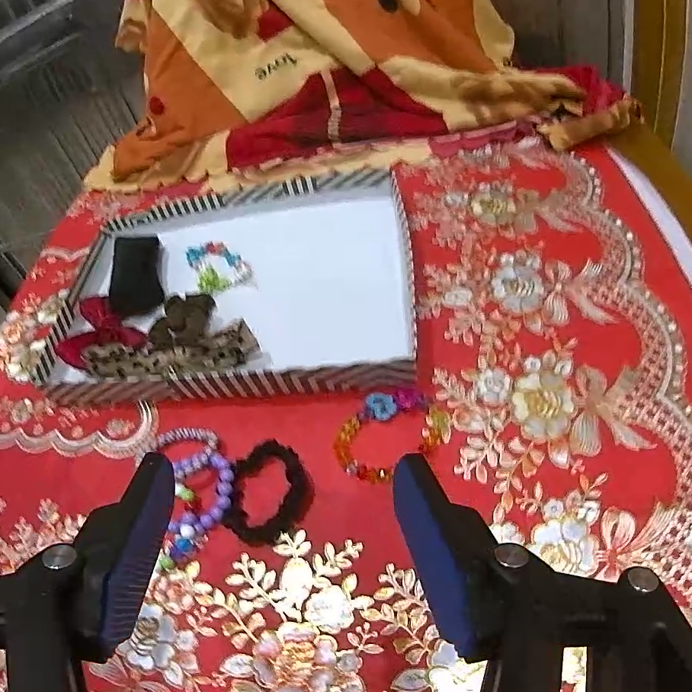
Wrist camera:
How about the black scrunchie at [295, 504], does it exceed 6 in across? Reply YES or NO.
NO
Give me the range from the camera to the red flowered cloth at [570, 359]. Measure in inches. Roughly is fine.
roughly 12 in
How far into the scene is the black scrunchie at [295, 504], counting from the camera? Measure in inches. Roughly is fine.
roughly 11 in
